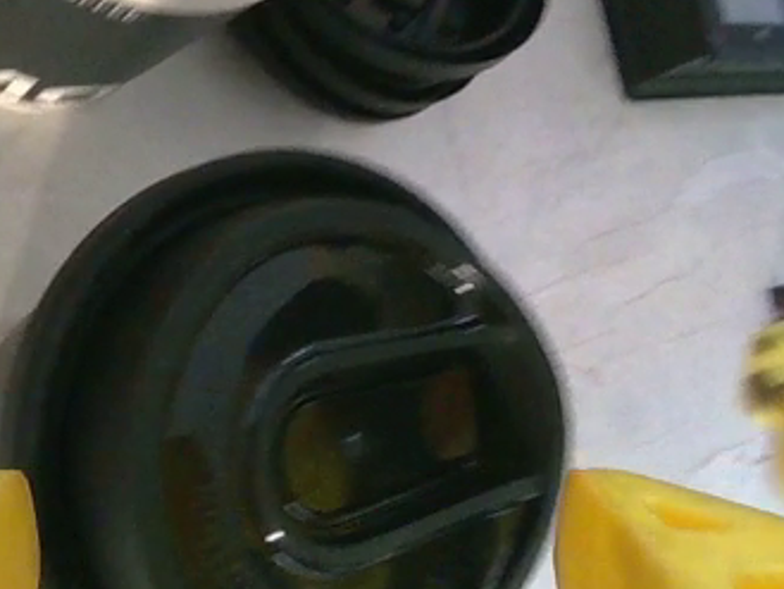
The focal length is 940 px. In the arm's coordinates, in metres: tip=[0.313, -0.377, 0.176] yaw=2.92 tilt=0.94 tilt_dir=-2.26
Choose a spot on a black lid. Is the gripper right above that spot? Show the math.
Black lid: pixel (306, 468)
Where the gripper would land: (175, 520)
Gap right in the image ≈ 0.021 m
Gap up in the image ≈ 0.007 m
Image right, in the arm's axes = (cos(yaw), sin(yaw)) = (cos(2.92), sin(2.92)) = (-0.976, 0.220)
Image up, in the arm's axes = (-sin(yaw), cos(yaw)) = (-0.220, -0.976)
Move = gap right · image right + gap up · image up = 0.021 · (-0.976, 0.220) + 0.007 · (-0.220, -0.976) = (-0.022, -0.002) m
Target = tip + move = (0.313, -0.377) + (-0.022, -0.002) = (0.291, -0.379) m
Length of the move = √((-0.022)² + (-0.002)²) = 0.022 m
Lined up (within 0.02 m)? 0.022 ≥ 0.02, so no
